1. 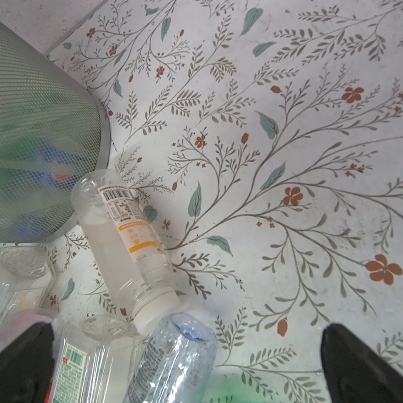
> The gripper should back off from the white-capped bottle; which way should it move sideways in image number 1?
right
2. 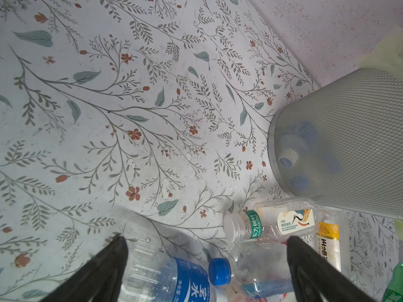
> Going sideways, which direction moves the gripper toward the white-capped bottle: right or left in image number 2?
right
